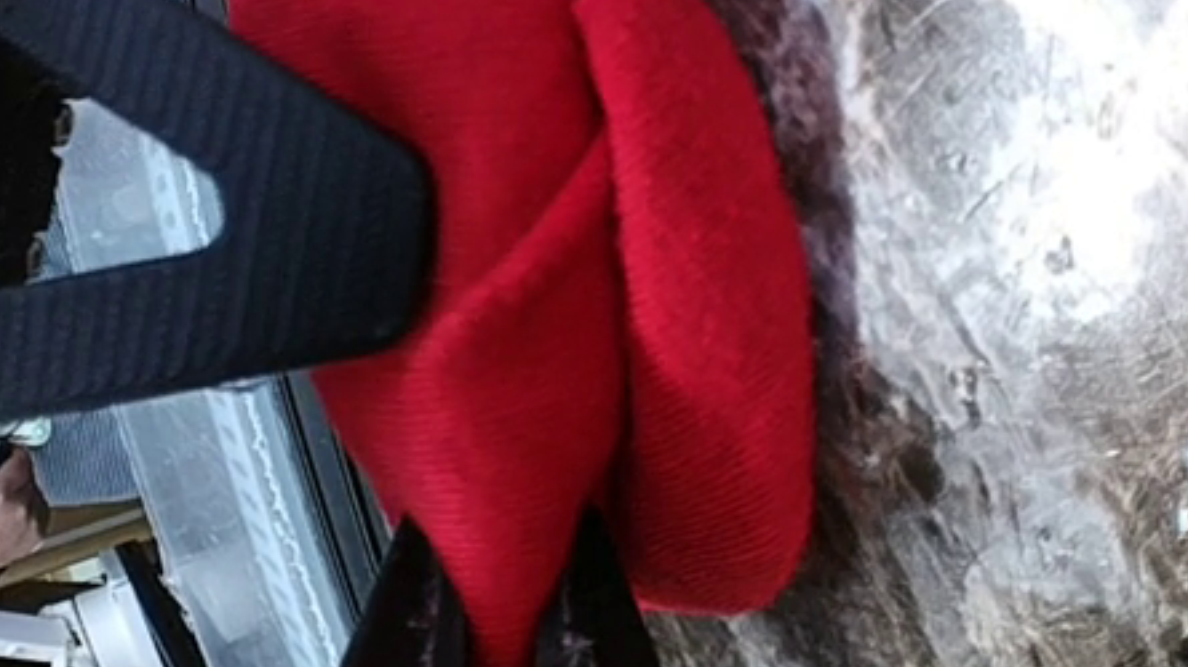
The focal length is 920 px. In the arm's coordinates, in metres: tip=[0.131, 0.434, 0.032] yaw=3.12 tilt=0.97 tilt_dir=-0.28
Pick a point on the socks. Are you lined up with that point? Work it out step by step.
Socks: pixel (545, 121)
Spot straight below the gripper: (668, 474)
Gap right in the picture ≈ 0.000 m
Gap up in the picture ≈ 0.040 m
Picture right, in the arm's axes = (cos(yaw), sin(yaw)) = (cos(3.12), sin(3.12)) = (-1.000, 0.022)
Picture up, in the arm's axes = (-sin(yaw), cos(yaw)) = (-0.022, -1.000)
Move = gap right * picture right + gap up * picture up = 0.000 * (-1.000, 0.022) + 0.040 * (-0.022, -1.000) = (-0.001, -0.040) m
New position = tip + move = (0.131, 0.434) + (-0.001, -0.040) = (0.130, 0.394) m
Distance to move = sqrt((-0.001)^2 + (-0.040)^2) = 0.040 m
Lined up (within 0.02 m)? 0.040 >= 0.02, so no
